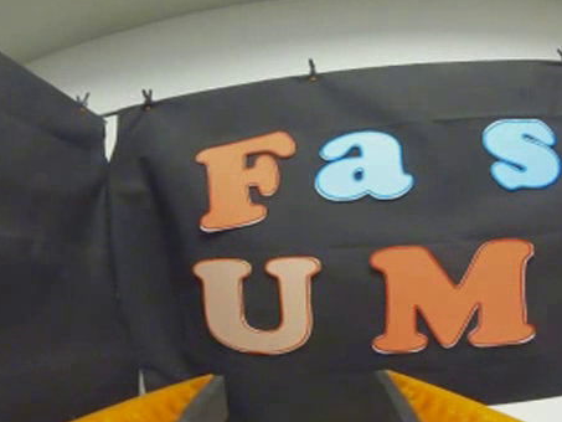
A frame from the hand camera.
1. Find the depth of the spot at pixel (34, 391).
about 71.7cm
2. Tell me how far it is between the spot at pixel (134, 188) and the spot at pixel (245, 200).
about 37.0cm
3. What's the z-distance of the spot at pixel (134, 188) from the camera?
about 113.5cm
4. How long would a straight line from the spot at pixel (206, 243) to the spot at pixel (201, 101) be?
about 49.2cm
